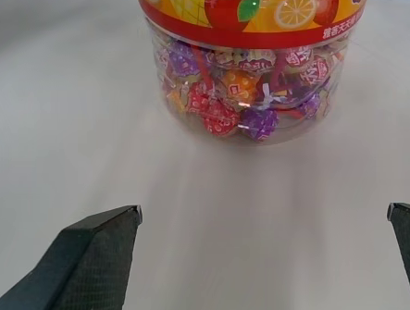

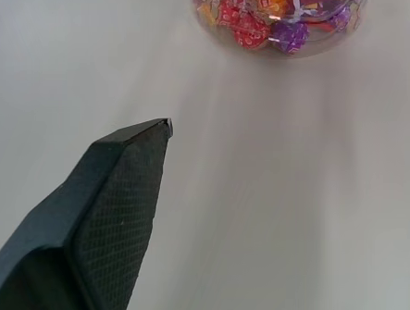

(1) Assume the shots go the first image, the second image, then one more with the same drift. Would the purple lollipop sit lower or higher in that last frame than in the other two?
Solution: Higher.
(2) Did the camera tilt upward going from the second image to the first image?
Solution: Yes.
